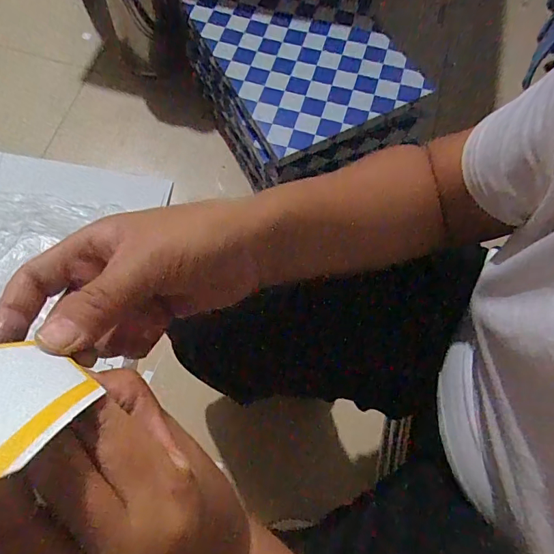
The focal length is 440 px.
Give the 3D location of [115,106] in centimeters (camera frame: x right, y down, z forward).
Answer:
(-35.5, -37.3, 94.0)

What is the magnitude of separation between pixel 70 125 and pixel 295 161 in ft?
1.82

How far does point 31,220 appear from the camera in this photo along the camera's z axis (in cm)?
82.6

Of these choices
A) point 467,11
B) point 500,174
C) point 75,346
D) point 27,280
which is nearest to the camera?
point 75,346

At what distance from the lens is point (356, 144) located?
770 millimetres

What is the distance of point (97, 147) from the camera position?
957 millimetres

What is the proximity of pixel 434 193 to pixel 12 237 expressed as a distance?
788 mm

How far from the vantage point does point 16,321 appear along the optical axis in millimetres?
215

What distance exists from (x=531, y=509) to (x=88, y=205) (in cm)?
83.3

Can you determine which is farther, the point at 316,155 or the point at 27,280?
the point at 316,155

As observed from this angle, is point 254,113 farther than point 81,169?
No

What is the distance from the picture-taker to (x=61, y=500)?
0.14 metres

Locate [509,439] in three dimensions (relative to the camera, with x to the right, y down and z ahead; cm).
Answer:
(15.4, 10.7, 30.0)

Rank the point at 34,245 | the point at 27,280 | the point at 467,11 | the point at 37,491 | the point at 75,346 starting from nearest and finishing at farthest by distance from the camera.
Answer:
the point at 37,491, the point at 75,346, the point at 27,280, the point at 34,245, the point at 467,11

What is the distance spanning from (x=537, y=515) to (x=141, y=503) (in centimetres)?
25.0

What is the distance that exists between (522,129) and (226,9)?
2.445 feet

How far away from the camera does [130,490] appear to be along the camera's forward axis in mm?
151

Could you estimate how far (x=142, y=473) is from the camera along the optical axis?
0.507 feet

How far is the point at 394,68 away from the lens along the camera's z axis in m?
0.77

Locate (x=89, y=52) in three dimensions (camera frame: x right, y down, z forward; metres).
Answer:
(-0.459, -0.547, 1.042)

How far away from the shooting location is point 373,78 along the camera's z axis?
2.494ft

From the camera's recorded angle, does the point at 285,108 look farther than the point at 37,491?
Yes

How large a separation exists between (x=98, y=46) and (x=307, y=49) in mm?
542
